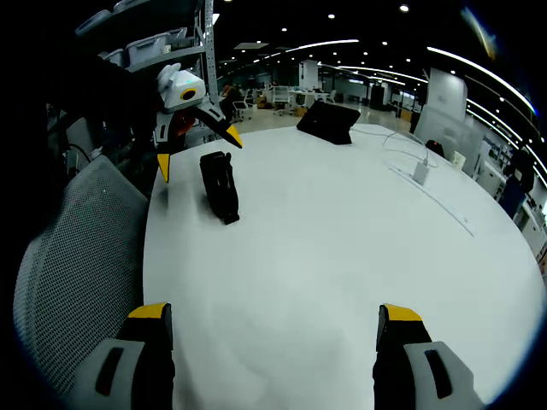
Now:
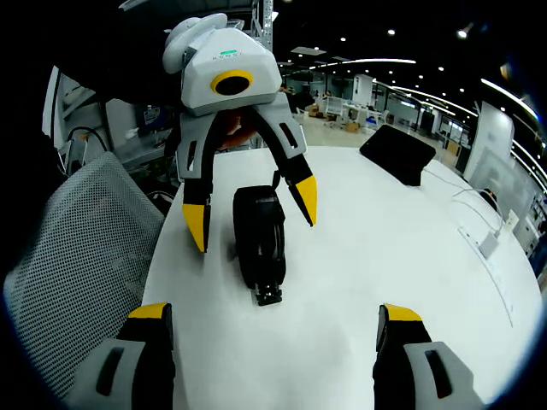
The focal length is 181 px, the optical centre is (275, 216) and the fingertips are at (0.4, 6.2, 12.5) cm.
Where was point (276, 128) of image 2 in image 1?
[208, 112]
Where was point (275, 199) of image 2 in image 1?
[224, 155]
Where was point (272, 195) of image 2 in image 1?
[222, 153]
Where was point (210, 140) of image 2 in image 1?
[171, 125]
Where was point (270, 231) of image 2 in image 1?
[224, 174]
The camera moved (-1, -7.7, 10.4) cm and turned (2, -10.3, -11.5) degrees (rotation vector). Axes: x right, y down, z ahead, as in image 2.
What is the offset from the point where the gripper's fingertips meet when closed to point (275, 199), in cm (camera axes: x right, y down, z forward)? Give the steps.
Match in image 1: (224, 155)
Lens distortion: too large to triangulate
Depth ~ 16.1 cm
Right of the camera = (x - centre x) * depth / focal length = (275 - 275) * 16.1 / 181 = 0.0 cm
Down from the camera = (y - centre y) * depth / focal length = (199 - 216) * 16.1 / 181 = -1.5 cm
From the fingertips = (right, down, depth) - fingertips = (0.0, -1.5, 16.1) - (0.4, 6.2, 12.5) = (-0.4, -7.7, 3.6) cm
Between the fingers? no
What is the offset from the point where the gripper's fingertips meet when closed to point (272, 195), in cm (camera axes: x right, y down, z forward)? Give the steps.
Match in image 1: (222, 153)
Lens distortion: too large to triangulate
Depth ~ 16.6 cm
Right of the camera = (x - centre x) * depth / focal length = (272 - 275) * 16.6 / 181 = -0.3 cm
Down from the camera = (y - centre y) * depth / focal length = (195 - 216) * 16.6 / 181 = -1.9 cm
From the fingertips = (right, down, depth) - fingertips = (-0.3, -1.9, 16.6) - (0.4, 6.2, 12.5) = (-0.7, -8.1, 4.1) cm
Between the fingers? no
